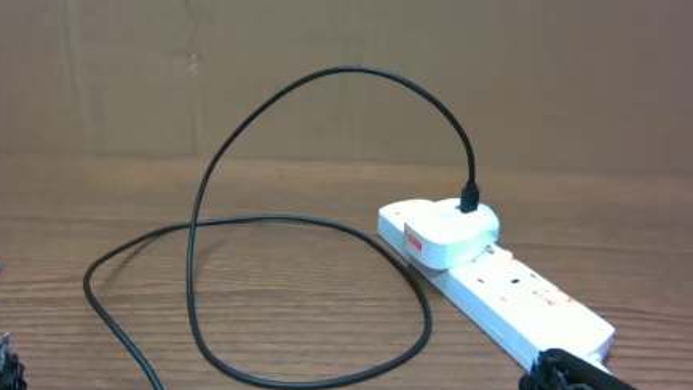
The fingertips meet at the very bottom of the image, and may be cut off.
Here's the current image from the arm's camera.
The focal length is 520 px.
> How big is the gap between the gripper tips and the white adapter at [447, 229]?
0.316 m
> In the photo, does the socket at [519, 290] appear to the left of the hand? Reply YES or NO.
NO
> How far must I push the gripper forward so the fingertips line up with the socket at [519, 290]?
0.231 m
